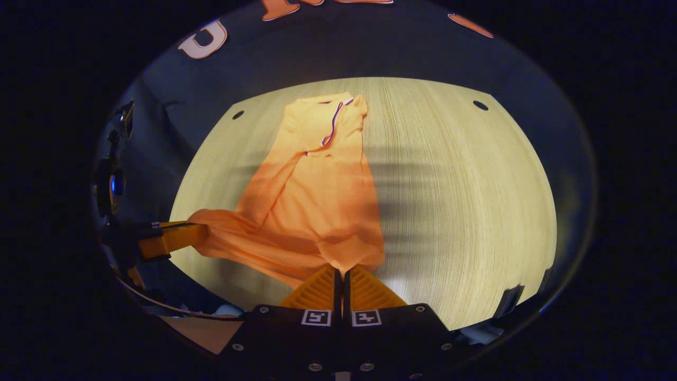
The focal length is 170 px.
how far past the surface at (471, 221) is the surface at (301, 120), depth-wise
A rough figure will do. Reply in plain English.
Behind the surface at (471, 221), at a greater camera distance, sits the surface at (301, 120), by 15cm.

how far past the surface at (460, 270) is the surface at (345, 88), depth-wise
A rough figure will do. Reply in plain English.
Behind the surface at (460, 270), at a greater camera distance, sits the surface at (345, 88), by 24cm.

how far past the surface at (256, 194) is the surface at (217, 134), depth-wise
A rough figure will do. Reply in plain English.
Behind the surface at (256, 194), at a greater camera distance, sits the surface at (217, 134), by 17cm.

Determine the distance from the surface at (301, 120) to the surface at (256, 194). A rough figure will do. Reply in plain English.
distance from the surface at (301, 120) to the surface at (256, 194) is roughly 23cm

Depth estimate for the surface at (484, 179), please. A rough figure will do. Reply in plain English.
The camera depth at the surface at (484, 179) is 24cm.

